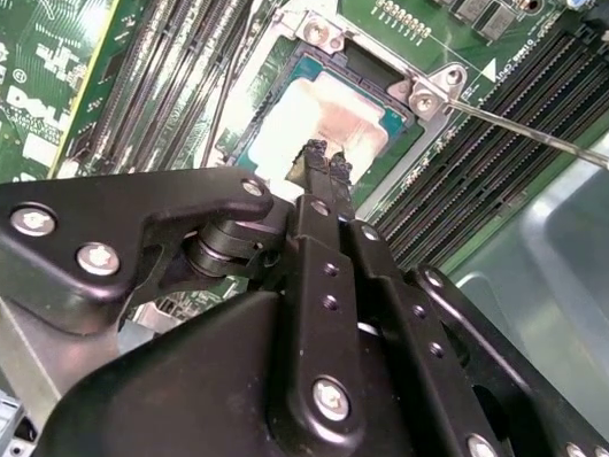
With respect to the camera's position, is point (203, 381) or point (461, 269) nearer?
point (203, 381)

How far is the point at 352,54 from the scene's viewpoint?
0.524 ft

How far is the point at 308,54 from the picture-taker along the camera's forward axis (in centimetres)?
15.7

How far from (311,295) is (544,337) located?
11.8 centimetres

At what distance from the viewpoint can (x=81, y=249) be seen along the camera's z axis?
0.07 m

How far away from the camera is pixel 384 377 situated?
0.276 ft

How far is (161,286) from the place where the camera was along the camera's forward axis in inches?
3.98

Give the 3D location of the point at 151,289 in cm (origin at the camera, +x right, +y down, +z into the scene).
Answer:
(-3.4, 1.3, 9.9)

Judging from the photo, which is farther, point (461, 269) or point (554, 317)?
point (461, 269)

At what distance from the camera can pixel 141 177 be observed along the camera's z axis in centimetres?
9.3

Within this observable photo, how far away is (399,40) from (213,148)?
8.1cm

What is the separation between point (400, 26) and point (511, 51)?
0.132 ft

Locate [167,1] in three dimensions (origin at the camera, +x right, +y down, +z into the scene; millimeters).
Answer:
(-46, -77, 148)

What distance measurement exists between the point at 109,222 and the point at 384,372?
0.183ft

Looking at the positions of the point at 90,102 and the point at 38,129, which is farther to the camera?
the point at 38,129

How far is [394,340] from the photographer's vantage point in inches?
3.53

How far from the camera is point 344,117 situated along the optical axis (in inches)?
6.56

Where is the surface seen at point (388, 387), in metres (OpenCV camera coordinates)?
(0.015, 0.028, 0.082)

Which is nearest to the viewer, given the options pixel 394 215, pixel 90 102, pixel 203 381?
pixel 203 381

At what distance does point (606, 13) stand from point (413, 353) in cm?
12.5

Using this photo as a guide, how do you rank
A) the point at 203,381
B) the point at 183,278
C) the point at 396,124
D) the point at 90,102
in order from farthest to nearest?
1. the point at 396,124
2. the point at 90,102
3. the point at 183,278
4. the point at 203,381

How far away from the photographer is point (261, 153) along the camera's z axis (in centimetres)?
17.5
